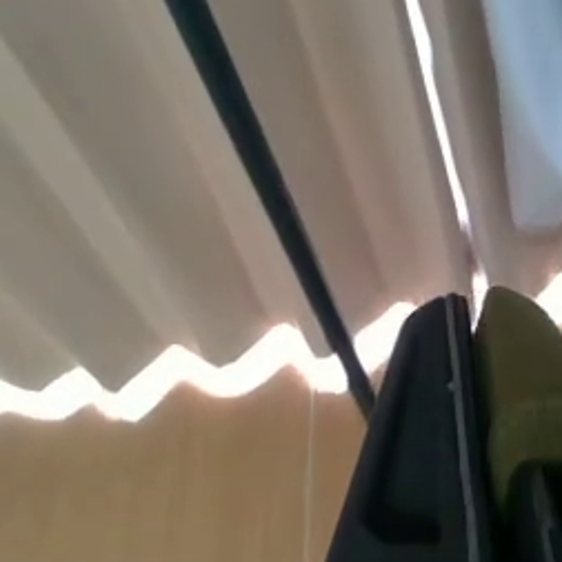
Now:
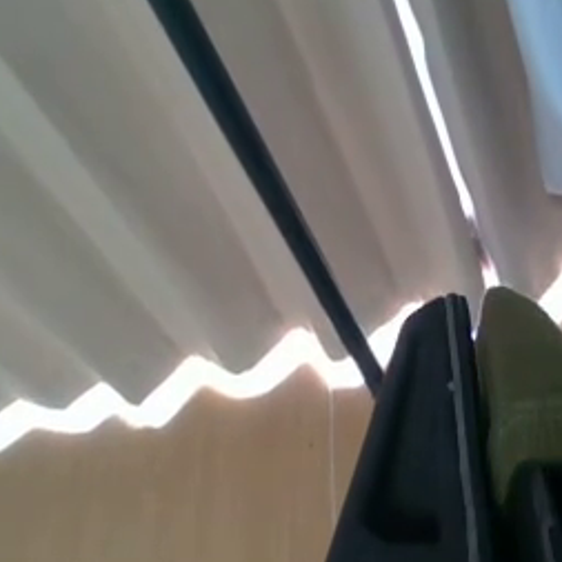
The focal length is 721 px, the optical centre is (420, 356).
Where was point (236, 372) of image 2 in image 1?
[219, 364]
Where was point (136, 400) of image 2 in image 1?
[114, 388]
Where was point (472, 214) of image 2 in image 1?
[466, 222]
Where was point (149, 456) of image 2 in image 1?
[124, 447]
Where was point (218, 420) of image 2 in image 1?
[197, 416]
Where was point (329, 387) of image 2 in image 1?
[312, 390]
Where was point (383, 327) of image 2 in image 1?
[367, 329]
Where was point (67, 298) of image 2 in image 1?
[51, 281]
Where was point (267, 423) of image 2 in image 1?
[247, 421]
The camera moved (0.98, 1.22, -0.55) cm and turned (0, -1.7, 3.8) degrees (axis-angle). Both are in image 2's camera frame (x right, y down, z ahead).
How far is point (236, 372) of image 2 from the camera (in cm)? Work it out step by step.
Same point in image 1: (219, 364)
Lens distortion: small
With the camera's turn undone = (219, 364) rotated by (0, 1.7, -3.8) degrees = (243, 376)
Parallax in x = 243 − 236 = 7 px, too small to triangulate
Estimated depth ≈ 119.6 cm
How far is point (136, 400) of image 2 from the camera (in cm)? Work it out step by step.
Same point in image 1: (114, 388)
Lens distortion: small
With the camera's turn undone = (114, 388) rotated by (0, 1.7, -3.8) degrees = (142, 407)
Parallax in y = 407 − 400 = 7 px, too small to triangulate
Estimated depth ≈ 120.6 cm
